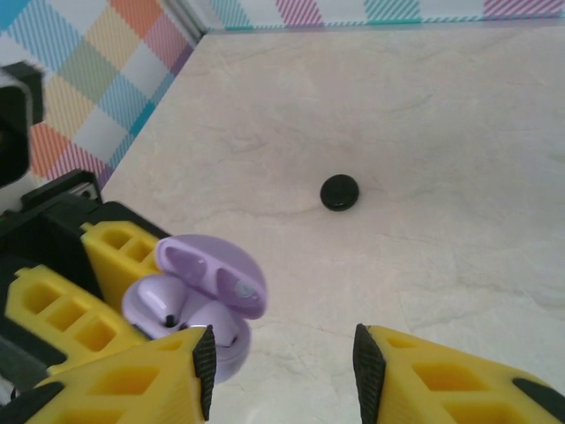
Prompt: Is it at most 640 mm in a straight line from the gripper's fingertips to the small black round puck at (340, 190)?
a. No b. Yes
Response: b

Prompt: right or left: where does the lilac earbud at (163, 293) have to go to get to the small black round puck?
a. right b. left
Response: a

Prompt: Look at the small black round puck. Is the lilac earbud farther from the camera than that, or closer?
a. farther b. closer
Response: b

Prompt: Going by the picture alone, is the small black round puck up or down from the lilac earbud? Select one.
a. up b. down
Response: a

